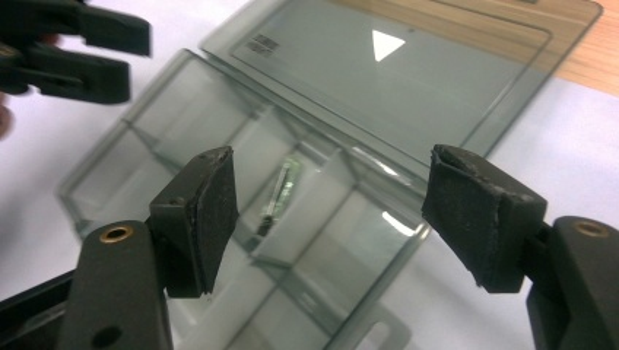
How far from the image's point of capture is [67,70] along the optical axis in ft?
0.49

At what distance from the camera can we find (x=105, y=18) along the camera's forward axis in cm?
19.5

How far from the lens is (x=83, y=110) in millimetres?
311

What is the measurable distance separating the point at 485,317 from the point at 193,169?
0.446 ft

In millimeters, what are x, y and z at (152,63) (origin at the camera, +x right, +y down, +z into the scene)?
(-148, -106, 299)

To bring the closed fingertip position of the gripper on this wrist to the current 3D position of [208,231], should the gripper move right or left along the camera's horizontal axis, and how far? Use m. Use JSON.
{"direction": "left", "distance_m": 0.034}

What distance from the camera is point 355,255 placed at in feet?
0.54

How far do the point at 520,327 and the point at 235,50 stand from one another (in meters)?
0.26

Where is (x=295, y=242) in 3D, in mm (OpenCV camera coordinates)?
(-7, 35, 163)

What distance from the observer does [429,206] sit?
0.09 meters

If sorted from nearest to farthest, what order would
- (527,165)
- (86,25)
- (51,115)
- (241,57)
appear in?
1. (527,165)
2. (86,25)
3. (241,57)
4. (51,115)

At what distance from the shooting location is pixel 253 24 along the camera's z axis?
269 mm

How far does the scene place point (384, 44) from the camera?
8.33 inches

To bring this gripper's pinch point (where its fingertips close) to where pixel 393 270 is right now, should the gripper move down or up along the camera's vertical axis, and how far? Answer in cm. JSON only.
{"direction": "down", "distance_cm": 4.1}

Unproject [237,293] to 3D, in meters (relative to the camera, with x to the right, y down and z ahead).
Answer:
(-0.033, 0.056, 0.148)

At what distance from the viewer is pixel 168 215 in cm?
6.9

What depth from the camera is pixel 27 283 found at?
0.810 feet

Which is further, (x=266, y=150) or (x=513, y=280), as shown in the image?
(x=266, y=150)

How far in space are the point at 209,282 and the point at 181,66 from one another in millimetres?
187

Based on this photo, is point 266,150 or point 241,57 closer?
point 266,150

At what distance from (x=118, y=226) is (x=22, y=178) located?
0.33 metres

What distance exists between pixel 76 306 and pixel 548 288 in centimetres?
8.4

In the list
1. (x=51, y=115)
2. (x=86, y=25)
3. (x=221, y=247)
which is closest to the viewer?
(x=221, y=247)

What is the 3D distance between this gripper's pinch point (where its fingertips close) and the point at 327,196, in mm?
50

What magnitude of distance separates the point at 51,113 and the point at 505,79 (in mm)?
410

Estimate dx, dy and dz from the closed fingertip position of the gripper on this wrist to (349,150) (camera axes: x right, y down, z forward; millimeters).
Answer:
(10, -17, 33)

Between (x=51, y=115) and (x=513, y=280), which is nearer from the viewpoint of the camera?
(x=513, y=280)
